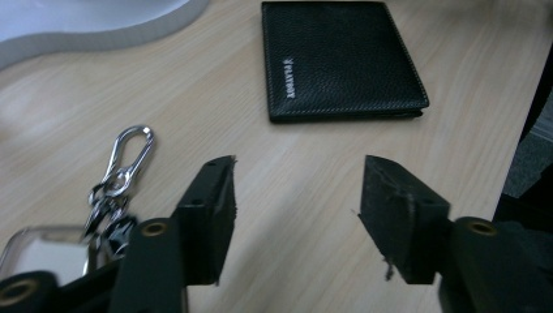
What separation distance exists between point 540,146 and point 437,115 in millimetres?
898

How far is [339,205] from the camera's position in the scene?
151 millimetres

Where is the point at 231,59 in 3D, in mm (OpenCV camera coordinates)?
(-34, -73, 211)

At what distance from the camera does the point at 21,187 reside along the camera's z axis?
14.7 centimetres

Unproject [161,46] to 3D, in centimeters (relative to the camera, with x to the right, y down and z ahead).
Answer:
(-8.8, -8.4, 21.4)

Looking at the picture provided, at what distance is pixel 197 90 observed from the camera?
191 millimetres

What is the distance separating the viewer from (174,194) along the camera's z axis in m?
0.149

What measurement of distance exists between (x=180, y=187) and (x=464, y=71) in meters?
0.225

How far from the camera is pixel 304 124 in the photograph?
0.590 ft

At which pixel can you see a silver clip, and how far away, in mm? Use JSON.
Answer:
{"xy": [129, 151], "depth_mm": 162}

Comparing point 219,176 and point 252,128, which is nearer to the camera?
point 219,176

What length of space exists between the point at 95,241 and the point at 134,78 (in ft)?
0.383

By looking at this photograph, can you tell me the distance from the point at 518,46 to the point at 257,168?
0.826ft

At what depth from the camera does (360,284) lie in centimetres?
13.0

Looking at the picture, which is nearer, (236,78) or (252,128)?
(252,128)

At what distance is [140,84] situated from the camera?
192 mm

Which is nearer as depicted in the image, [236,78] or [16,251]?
[16,251]

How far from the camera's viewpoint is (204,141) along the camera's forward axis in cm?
16.9
